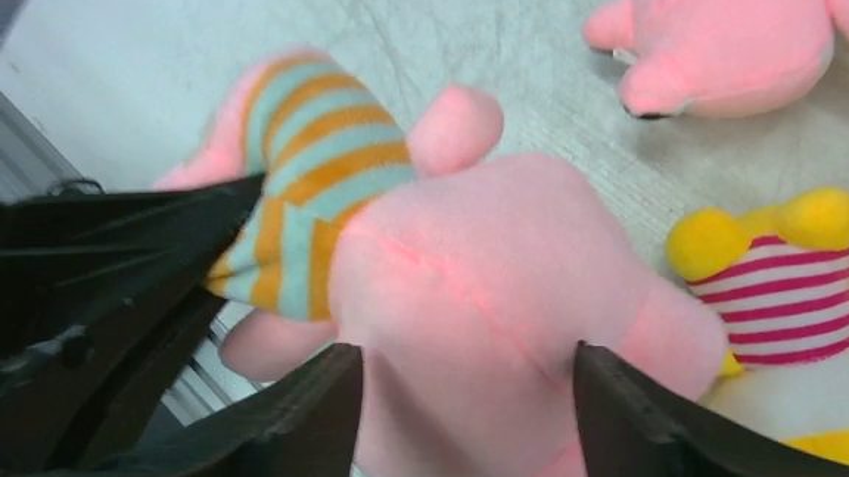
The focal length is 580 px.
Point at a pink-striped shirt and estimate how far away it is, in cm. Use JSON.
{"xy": [787, 302], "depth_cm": 28.6}
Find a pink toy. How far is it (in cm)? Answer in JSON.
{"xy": [473, 276], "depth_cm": 15.4}
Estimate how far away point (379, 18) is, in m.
0.431
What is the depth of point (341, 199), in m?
0.168
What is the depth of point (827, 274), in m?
0.286
